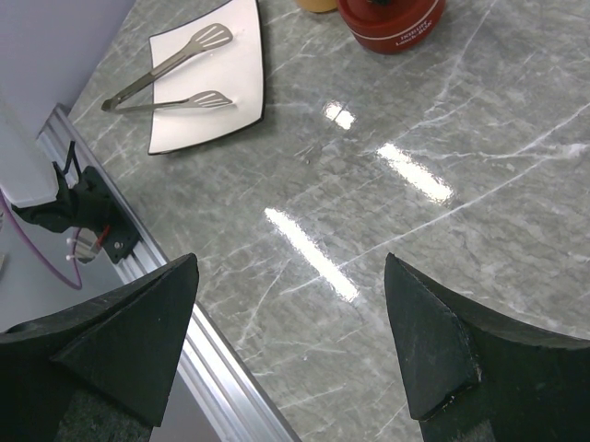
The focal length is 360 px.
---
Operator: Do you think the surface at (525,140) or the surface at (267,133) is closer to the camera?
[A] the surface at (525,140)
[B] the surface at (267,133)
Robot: A
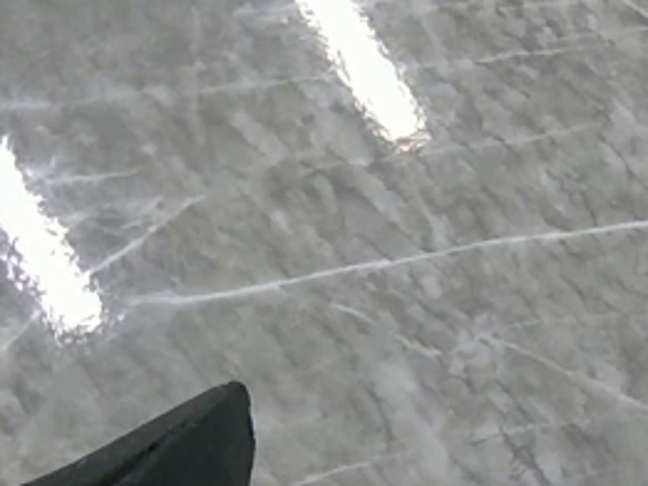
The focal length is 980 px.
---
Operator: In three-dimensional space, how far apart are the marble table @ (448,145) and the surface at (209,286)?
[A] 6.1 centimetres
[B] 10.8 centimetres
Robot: B
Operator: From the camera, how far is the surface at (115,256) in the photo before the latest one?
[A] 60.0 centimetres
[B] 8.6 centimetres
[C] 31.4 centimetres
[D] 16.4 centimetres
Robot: A
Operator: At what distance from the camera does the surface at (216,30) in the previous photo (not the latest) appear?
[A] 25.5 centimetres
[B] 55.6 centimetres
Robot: B
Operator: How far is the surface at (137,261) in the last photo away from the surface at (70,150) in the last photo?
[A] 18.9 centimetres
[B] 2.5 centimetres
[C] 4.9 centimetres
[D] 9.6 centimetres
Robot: C
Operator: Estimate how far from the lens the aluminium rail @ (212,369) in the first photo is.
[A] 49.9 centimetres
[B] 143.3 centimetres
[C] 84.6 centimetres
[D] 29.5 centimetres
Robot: A
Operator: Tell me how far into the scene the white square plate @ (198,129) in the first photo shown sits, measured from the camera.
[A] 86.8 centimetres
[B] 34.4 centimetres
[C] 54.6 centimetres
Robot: C
